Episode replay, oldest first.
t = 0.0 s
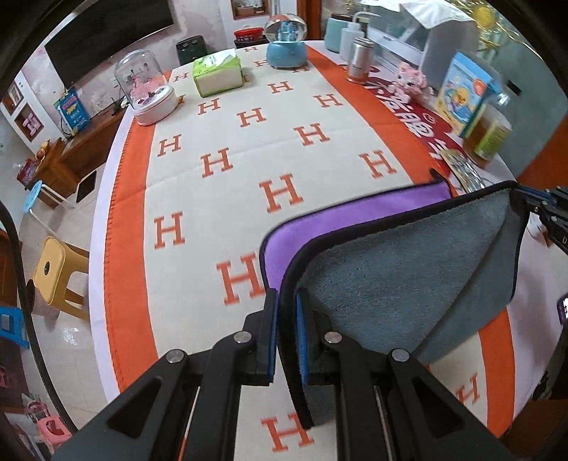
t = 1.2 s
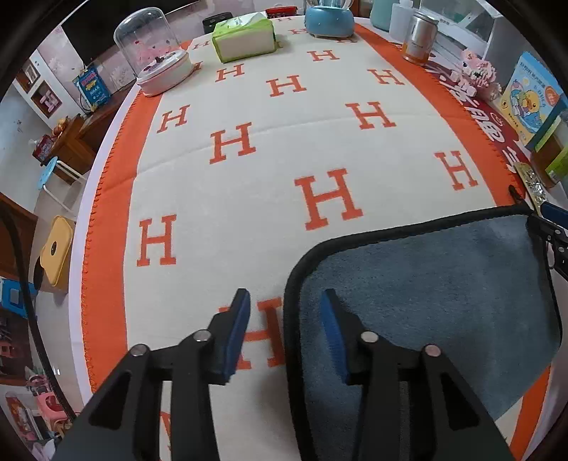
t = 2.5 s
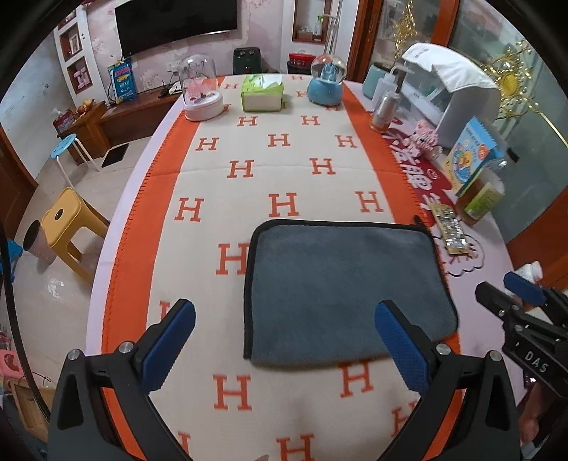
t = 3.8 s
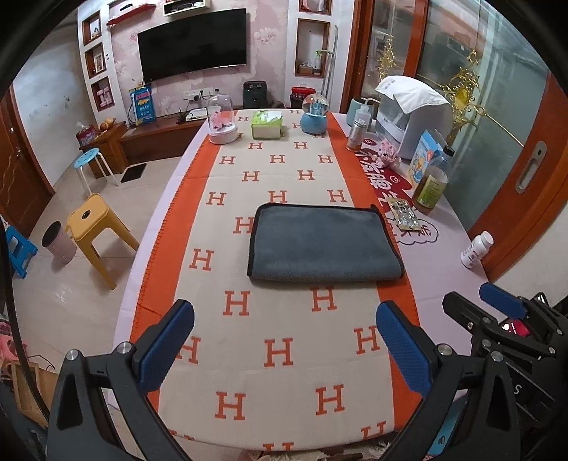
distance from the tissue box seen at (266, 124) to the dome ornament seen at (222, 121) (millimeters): 152
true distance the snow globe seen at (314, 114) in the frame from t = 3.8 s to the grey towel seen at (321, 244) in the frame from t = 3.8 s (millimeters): 538
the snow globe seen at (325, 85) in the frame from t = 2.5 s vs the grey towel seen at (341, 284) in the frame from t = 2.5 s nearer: grey towel
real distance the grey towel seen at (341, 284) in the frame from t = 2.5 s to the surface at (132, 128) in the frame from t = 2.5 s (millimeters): 2191
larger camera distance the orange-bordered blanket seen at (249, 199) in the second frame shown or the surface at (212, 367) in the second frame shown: orange-bordered blanket seen at (249, 199) in the second frame shown
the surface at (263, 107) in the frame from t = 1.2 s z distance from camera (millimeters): 208
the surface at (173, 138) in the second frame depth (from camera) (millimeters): 211
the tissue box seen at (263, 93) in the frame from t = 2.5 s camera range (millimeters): 436
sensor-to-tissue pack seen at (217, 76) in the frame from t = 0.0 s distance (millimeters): 338
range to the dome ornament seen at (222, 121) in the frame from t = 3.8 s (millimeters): 641
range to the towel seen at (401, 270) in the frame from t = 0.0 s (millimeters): 128
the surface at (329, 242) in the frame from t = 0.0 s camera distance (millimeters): 129
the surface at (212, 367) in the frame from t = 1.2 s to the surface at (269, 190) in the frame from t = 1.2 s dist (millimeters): 136
